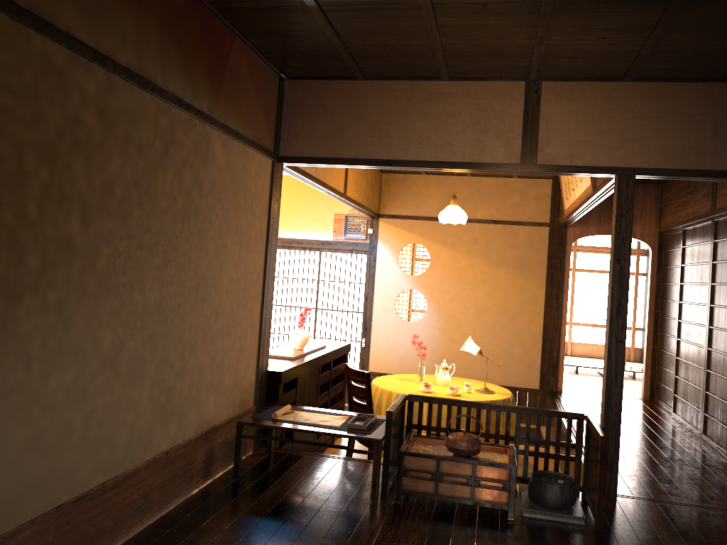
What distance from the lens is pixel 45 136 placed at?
2.18 m

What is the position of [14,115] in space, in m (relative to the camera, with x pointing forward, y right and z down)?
(2.04, -1.13, -0.45)

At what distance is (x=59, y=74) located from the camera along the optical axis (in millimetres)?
2235

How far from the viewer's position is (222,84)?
138 inches

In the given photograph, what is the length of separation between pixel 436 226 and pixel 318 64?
4.25m

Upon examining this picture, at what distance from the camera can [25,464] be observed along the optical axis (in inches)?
86.2

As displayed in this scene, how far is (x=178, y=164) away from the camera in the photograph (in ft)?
10.1

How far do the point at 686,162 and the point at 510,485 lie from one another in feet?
7.31

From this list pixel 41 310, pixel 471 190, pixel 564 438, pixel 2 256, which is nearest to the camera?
pixel 2 256

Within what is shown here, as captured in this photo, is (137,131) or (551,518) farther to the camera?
(551,518)

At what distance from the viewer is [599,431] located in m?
3.45

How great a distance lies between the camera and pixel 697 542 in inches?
129

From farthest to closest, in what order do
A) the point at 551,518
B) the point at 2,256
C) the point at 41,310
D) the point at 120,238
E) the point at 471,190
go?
1. the point at 471,190
2. the point at 551,518
3. the point at 120,238
4. the point at 41,310
5. the point at 2,256

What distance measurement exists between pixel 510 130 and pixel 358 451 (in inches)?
87.8

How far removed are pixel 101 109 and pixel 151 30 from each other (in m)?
0.53

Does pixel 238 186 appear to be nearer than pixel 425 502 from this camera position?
No

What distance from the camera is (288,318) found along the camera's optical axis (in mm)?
10505

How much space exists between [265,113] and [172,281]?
4.99 feet

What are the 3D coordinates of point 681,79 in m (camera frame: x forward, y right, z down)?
(3.89, 1.97, -1.08)

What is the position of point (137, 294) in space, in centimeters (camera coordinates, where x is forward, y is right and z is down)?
(281, -101, 18)

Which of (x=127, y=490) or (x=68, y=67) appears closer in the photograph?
(x=68, y=67)

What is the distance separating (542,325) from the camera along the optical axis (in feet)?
25.4

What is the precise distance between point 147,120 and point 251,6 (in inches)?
35.9
